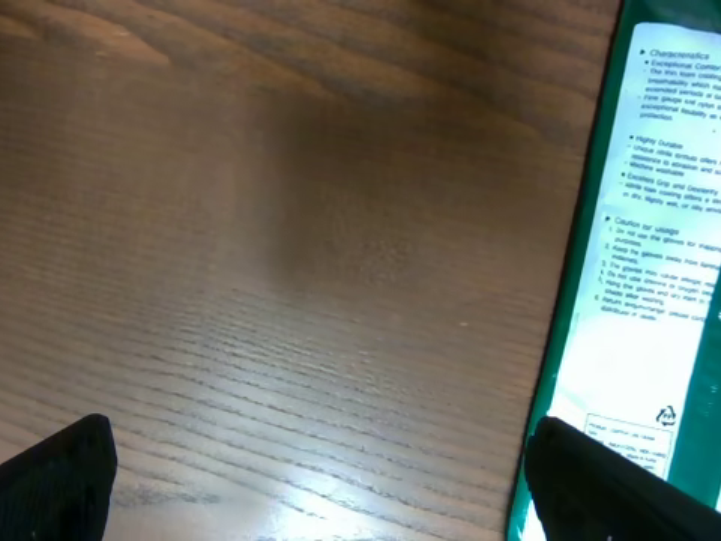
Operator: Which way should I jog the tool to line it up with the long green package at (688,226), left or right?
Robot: right
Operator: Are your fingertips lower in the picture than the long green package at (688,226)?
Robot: yes
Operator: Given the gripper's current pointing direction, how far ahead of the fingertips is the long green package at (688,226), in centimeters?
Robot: 10.6
